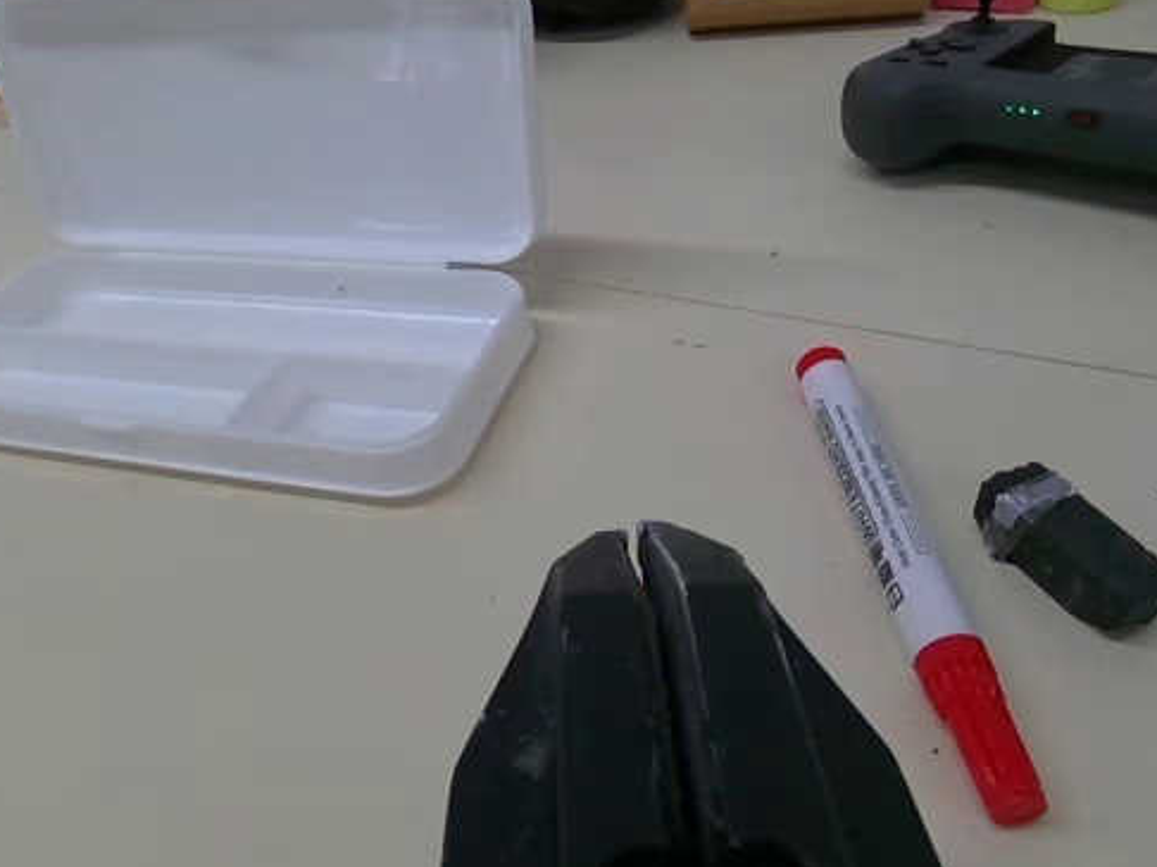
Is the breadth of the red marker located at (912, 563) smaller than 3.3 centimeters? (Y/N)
Y
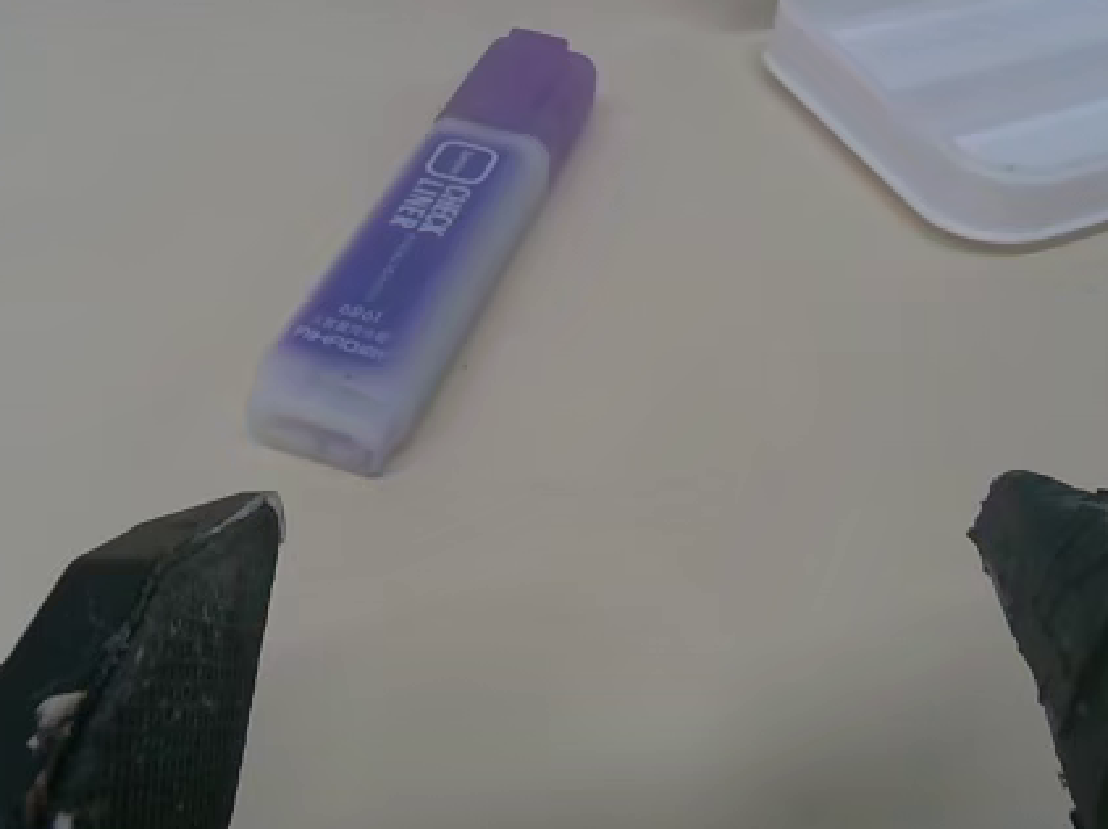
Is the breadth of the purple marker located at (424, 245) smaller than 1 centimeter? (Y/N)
N
